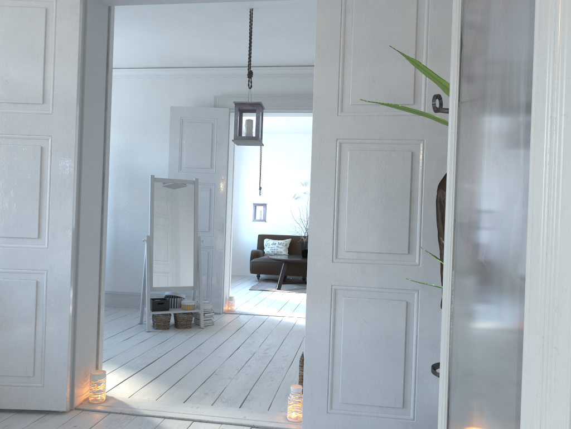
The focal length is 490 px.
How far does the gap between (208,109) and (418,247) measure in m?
3.85

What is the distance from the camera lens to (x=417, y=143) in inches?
93.5

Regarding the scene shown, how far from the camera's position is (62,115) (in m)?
2.64

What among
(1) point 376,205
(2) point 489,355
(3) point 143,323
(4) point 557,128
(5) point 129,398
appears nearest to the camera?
(4) point 557,128

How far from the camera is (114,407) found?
2749 mm

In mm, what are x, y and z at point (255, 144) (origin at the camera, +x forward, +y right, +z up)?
(4093, -247, 654)

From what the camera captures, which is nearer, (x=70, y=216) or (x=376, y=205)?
(x=376, y=205)

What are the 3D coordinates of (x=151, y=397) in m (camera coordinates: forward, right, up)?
(2.96, -0.80, -1.04)

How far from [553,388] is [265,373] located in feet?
10.7

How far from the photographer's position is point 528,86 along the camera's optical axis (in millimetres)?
2815

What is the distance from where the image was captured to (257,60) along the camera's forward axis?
5357 mm

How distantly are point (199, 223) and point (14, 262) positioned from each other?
9.93 feet

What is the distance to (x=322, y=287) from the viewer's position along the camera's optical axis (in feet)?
7.99

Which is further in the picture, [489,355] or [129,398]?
[129,398]

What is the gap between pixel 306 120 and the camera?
8.42 m

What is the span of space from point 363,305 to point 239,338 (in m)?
2.34

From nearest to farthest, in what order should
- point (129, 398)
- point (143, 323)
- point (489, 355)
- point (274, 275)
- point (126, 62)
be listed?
point (489, 355) < point (129, 398) < point (143, 323) < point (126, 62) < point (274, 275)

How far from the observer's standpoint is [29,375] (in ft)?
8.67

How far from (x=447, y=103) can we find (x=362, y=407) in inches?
59.8

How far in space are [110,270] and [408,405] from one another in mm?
4463

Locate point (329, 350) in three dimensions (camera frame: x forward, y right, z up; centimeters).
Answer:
(243, 21, -62)

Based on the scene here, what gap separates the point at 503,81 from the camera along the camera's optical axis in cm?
275

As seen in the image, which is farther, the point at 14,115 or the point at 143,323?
the point at 143,323
